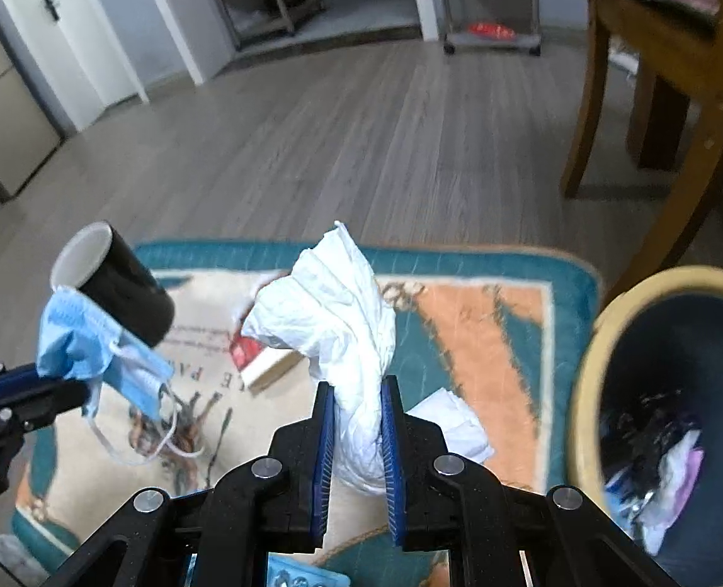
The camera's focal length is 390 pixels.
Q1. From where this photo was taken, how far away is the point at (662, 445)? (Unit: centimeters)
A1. The depth is 28.3 cm.

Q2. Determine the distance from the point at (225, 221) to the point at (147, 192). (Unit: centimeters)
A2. About 43.0 cm.

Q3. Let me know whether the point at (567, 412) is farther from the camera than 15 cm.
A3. Yes.

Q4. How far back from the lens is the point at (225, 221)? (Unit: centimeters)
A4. That's 83.2 cm.

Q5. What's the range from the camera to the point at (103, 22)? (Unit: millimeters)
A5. Looks like 1291 mm.

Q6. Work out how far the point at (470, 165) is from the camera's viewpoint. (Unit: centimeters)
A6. It's 75.8 cm away.

